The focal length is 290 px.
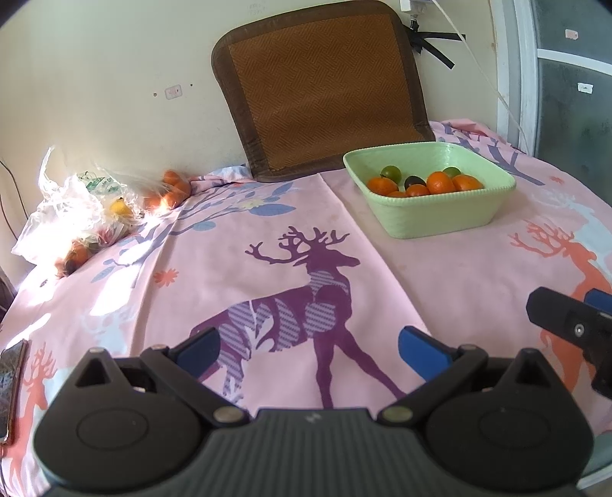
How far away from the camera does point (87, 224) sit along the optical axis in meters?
0.380

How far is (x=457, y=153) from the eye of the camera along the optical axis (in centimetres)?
32.6

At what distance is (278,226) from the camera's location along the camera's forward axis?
12.87 inches

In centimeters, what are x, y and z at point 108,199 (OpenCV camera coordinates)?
(-37.1, -11.5, 41.0)

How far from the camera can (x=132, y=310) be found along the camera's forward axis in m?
0.248

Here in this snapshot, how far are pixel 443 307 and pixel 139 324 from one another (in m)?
0.265

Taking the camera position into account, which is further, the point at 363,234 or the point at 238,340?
the point at 363,234

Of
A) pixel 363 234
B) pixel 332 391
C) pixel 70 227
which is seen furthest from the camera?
pixel 70 227

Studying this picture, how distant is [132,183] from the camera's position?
41.7cm

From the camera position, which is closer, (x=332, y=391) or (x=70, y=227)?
(x=332, y=391)

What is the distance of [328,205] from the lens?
0.347m

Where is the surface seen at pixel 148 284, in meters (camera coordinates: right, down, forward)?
(-0.177, 0.023, 0.269)

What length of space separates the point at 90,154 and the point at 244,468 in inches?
26.14

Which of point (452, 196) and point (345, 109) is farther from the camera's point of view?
point (345, 109)

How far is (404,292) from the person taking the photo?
0.215 metres

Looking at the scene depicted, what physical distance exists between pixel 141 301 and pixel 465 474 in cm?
29.4

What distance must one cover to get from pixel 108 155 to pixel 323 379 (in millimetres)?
595

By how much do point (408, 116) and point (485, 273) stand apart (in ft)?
1.395

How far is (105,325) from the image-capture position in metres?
0.234

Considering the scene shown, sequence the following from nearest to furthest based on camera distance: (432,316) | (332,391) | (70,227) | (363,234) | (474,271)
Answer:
(332,391) → (432,316) → (474,271) → (363,234) → (70,227)

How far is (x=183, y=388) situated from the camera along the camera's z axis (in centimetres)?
6.5

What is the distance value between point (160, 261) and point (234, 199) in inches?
6.60

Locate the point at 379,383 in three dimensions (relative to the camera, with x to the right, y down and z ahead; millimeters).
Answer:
(41, 74, 162)
